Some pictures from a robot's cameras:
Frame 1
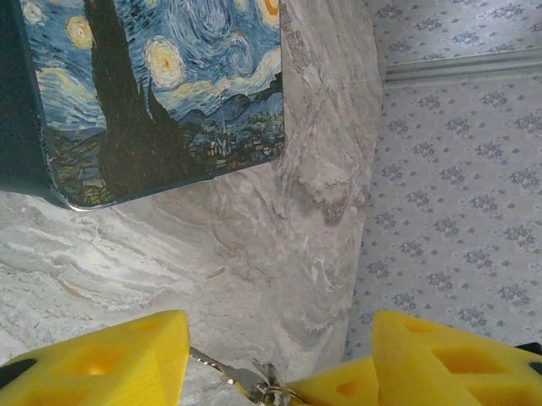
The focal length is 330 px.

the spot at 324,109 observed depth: 52.1 centimeters
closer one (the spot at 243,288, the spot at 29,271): The spot at 29,271
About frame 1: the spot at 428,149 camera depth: 74.3 centimeters
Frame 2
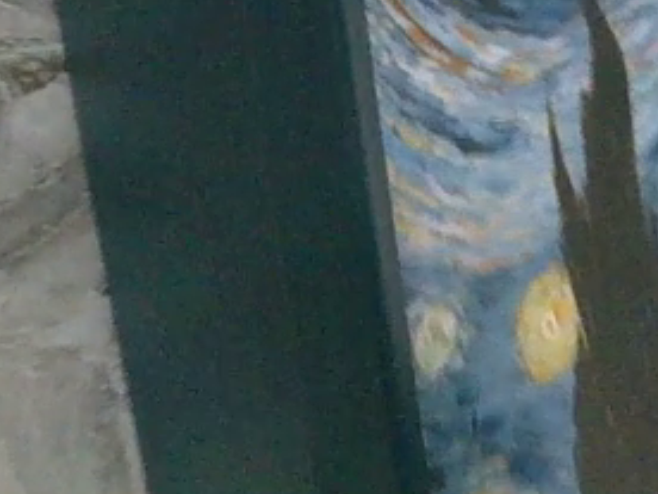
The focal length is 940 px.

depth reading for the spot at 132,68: 11.9 centimeters
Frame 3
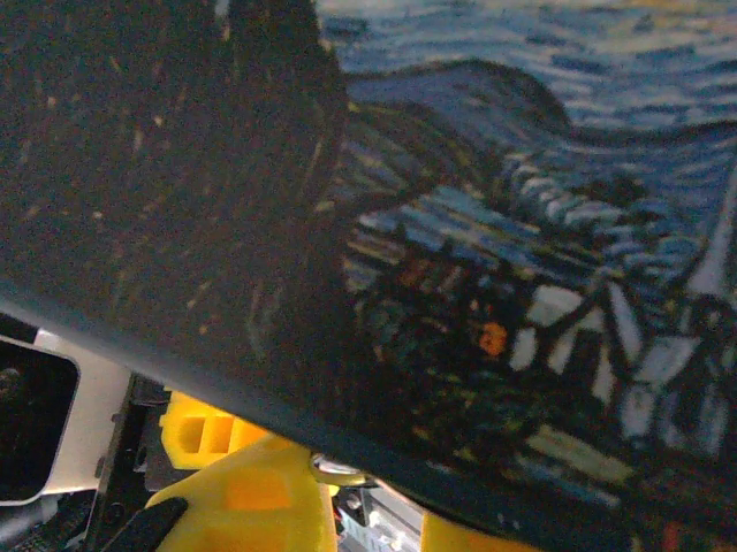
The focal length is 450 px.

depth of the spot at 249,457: 7.6 centimeters
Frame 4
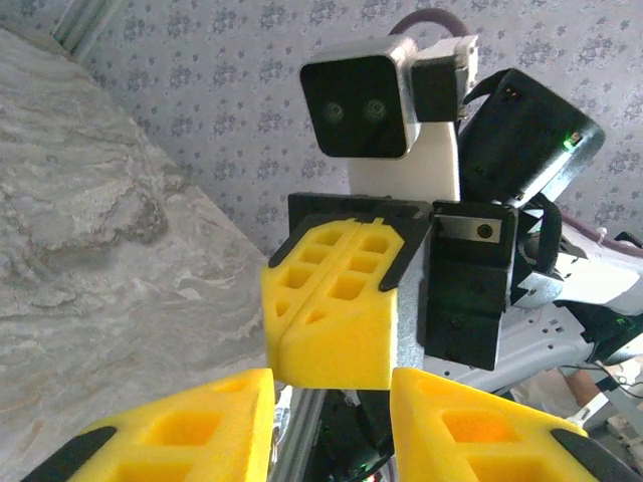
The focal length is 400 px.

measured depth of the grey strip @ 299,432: 47.9 centimeters
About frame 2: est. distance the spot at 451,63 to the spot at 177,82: 3.7 centimeters
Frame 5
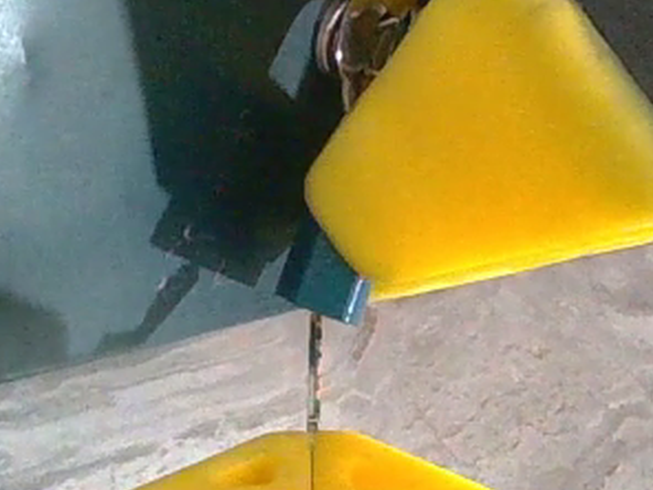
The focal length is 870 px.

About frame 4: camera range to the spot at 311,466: 46.1 centimeters
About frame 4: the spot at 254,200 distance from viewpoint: 74.0 centimeters
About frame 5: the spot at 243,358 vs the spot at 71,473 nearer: The spot at 71,473
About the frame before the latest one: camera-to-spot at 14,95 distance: 50.8 centimeters
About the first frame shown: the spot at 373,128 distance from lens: 77.5 centimeters
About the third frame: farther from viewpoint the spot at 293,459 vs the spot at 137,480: The spot at 137,480
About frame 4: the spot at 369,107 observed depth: 14.5 centimeters
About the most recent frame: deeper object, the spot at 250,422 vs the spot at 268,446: The spot at 250,422
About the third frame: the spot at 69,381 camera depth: 14.3 centimeters
